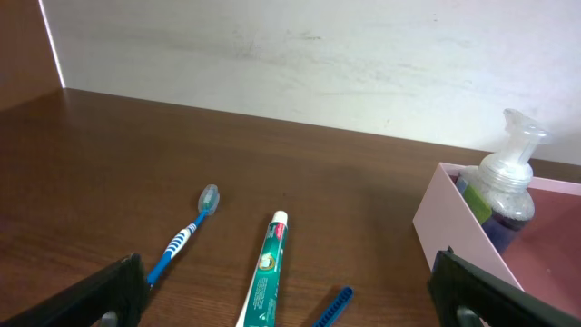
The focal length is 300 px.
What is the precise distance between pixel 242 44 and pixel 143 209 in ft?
1.186

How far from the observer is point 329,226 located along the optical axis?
362 mm

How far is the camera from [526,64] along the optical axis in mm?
525

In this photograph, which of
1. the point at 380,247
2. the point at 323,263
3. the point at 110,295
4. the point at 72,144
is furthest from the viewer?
the point at 72,144

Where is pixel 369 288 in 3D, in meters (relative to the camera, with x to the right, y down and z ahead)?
(0.078, 0.124, 0.292)

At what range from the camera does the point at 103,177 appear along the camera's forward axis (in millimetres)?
390

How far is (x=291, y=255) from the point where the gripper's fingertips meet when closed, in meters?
0.231

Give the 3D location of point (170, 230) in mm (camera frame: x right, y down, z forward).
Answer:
(-135, 73, 326)

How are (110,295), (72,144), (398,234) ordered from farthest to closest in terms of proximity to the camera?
(72,144), (398,234), (110,295)

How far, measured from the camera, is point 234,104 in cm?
62.2

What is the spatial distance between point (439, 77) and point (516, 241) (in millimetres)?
316

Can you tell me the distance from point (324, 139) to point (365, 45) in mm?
187

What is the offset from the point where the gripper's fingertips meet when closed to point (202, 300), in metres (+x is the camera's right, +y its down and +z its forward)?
(-0.078, 0.087, 0.165)

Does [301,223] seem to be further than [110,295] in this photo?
Yes

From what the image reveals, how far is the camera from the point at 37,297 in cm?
24.3

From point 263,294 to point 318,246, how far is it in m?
0.096

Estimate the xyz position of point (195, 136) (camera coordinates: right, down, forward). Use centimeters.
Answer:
(-17.0, -4.9, 52.0)

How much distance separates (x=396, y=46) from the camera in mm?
533

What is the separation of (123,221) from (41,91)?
0.464 metres

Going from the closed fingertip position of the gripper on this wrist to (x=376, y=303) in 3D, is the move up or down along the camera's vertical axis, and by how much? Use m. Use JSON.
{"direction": "down", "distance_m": 0.099}

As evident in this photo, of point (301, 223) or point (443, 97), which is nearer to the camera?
point (301, 223)

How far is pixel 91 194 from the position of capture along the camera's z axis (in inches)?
14.09

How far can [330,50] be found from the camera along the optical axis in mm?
548

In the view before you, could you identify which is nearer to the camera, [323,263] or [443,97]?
[323,263]

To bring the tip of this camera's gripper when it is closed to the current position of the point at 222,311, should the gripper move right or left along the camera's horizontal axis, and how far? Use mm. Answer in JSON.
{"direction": "left", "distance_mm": 58}

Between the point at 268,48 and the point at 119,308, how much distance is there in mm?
543

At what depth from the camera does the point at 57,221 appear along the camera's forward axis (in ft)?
1.037
